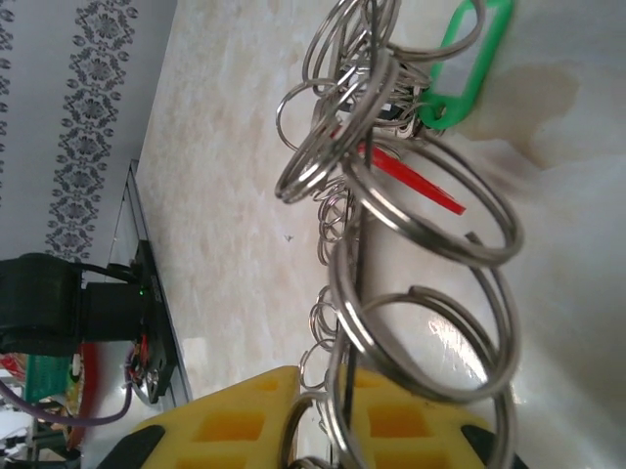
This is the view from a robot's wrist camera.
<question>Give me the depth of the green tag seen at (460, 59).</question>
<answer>The range from the camera to the green tag seen at (460, 59) is 13.2 cm.</answer>
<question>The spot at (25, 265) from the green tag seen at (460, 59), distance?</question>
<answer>Measured in 3D, the distance from the spot at (25, 265) to the green tag seen at (460, 59) is 38.8 cm.</answer>
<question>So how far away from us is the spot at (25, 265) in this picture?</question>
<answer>The spot at (25, 265) sits 34.6 cm from the camera.</answer>
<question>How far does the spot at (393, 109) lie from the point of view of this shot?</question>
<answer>The distance between the lens and the spot at (393, 109) is 14.9 cm.</answer>
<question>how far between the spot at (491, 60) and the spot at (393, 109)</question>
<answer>The distance separating the spot at (491, 60) and the spot at (393, 109) is roughly 3.8 cm.</answer>
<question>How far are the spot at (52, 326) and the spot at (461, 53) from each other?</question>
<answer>The spot at (52, 326) and the spot at (461, 53) sit about 37.5 cm from each other.</answer>
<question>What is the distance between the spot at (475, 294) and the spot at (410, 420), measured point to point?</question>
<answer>Going straight from the spot at (475, 294) to the spot at (410, 420) covers 6.3 cm.</answer>
